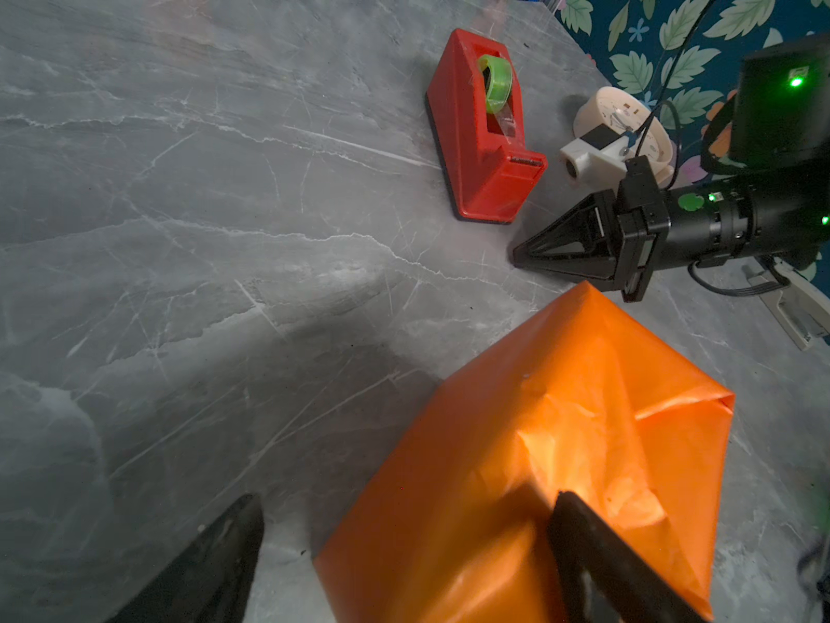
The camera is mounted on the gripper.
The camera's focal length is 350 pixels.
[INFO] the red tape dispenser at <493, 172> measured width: 7.9 cm
